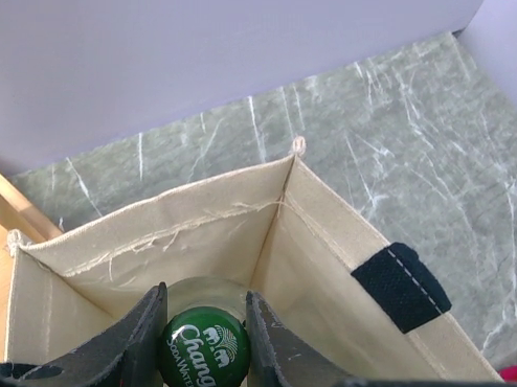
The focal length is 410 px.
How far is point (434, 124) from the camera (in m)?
0.530
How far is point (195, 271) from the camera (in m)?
0.253
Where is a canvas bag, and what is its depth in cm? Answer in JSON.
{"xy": [266, 227], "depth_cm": 24.2}
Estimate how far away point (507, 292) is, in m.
0.452
